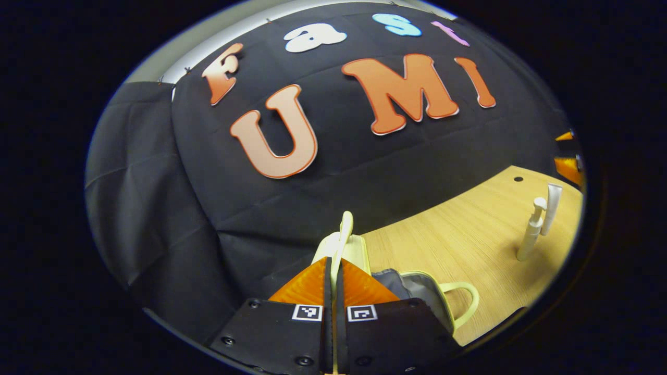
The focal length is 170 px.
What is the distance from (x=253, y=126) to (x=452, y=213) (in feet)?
2.605

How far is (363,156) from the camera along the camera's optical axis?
1.685 ft

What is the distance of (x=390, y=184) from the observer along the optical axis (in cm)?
54.6

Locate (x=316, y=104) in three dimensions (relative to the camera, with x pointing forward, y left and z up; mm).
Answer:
(456, 49, 306)

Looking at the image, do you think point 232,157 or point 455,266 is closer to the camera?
point 455,266

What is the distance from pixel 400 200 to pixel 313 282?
54.6 cm

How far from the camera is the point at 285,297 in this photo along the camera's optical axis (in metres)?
0.075

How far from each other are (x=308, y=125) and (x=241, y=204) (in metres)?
0.432

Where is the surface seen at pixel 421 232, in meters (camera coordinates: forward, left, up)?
(0.501, -0.309, -0.163)

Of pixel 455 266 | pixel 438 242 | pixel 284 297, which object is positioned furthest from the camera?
pixel 438 242

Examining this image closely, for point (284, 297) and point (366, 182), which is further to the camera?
point (366, 182)

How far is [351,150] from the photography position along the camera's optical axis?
1.668ft

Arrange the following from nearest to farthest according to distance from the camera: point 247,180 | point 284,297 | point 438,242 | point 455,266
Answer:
point 284,297 < point 455,266 < point 438,242 < point 247,180

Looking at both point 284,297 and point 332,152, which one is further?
point 332,152

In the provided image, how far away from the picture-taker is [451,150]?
0.480 meters

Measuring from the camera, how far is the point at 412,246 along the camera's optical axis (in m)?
0.464

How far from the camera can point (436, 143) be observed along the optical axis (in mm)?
475

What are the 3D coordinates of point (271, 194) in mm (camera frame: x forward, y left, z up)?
(582, 222, -14)

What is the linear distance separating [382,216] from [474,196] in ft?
1.327

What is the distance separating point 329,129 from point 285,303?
0.509 meters

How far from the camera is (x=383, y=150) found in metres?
0.502

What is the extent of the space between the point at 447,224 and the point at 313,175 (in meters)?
0.497

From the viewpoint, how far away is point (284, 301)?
7.1 cm
